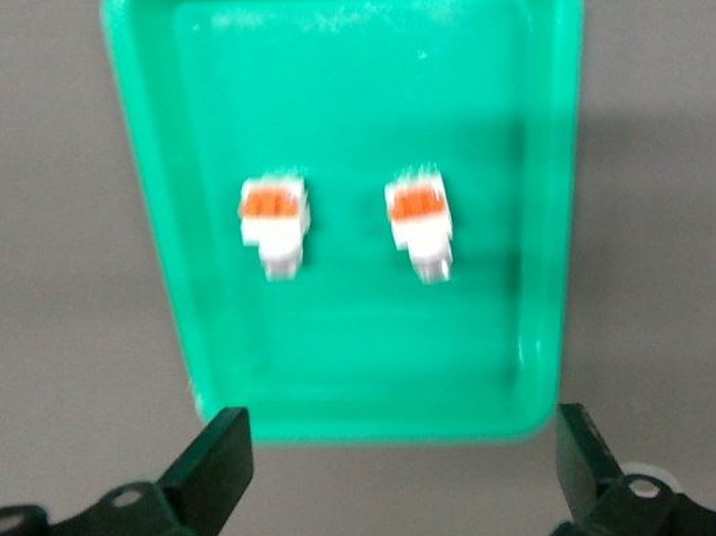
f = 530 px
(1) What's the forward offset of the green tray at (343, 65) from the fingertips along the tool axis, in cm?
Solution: Roughly 17.0 centimeters
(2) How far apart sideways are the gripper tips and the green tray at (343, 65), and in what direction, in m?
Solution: 0.048 meters left
